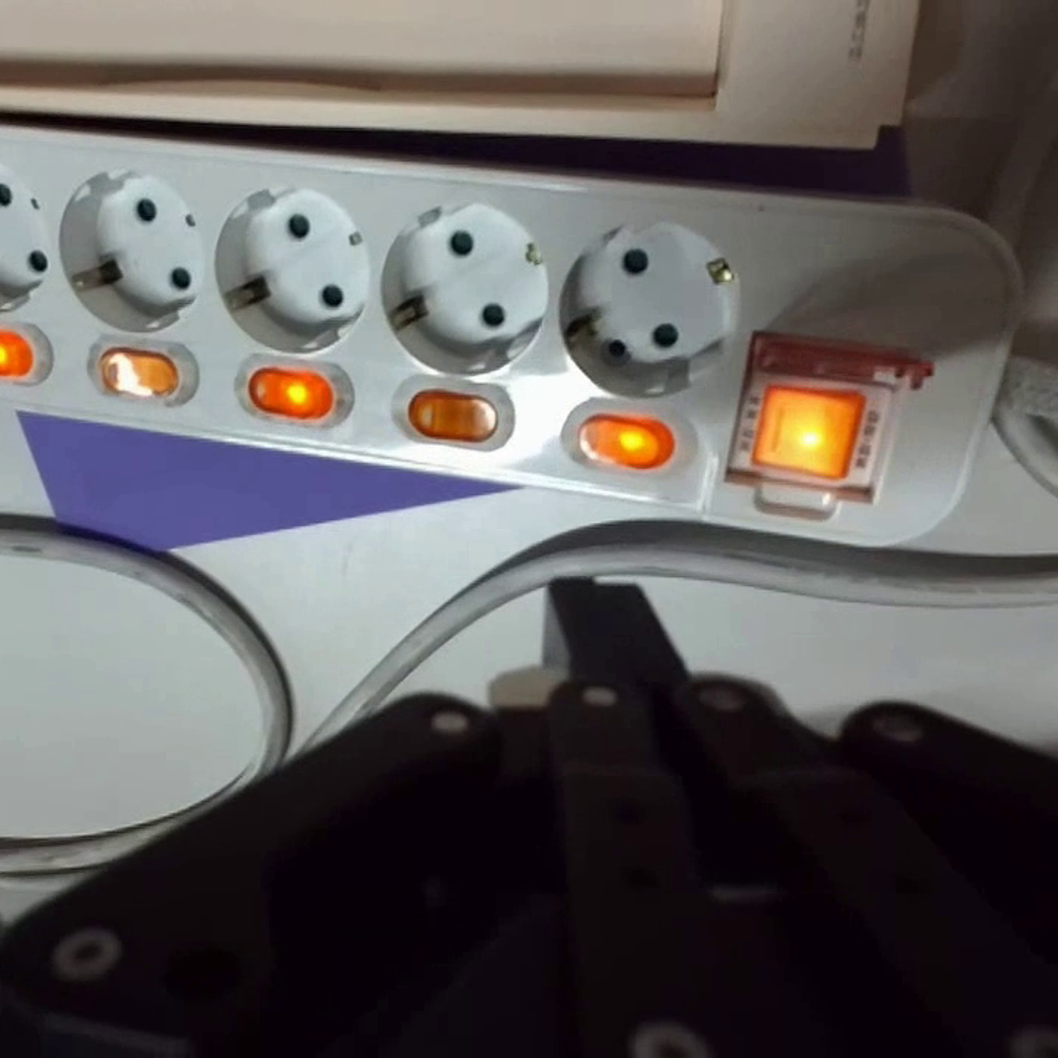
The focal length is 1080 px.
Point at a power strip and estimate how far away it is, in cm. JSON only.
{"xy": [698, 350], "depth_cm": 25.4}
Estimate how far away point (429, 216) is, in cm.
24.9
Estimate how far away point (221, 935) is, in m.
0.09
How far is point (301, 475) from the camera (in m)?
0.32
